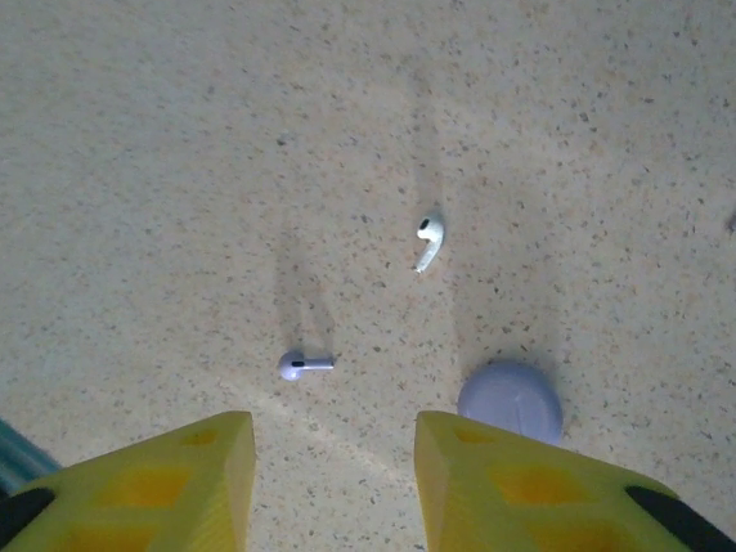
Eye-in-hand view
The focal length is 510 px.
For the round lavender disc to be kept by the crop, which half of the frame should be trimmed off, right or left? Left.
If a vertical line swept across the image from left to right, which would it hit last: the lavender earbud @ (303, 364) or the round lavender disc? The round lavender disc.
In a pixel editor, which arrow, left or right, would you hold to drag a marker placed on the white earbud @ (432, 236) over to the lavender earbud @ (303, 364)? Left.
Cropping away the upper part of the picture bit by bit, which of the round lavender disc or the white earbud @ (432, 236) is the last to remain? The round lavender disc.
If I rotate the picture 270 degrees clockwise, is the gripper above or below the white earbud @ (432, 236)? Below.
